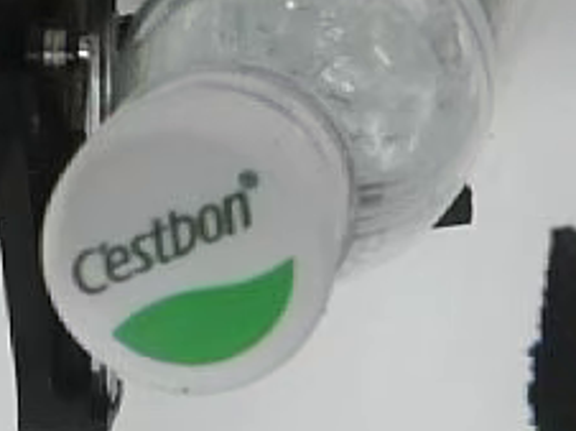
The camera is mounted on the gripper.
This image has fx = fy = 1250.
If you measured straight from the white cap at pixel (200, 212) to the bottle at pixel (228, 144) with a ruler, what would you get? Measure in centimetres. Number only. 0.8
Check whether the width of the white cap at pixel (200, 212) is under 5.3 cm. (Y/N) Y
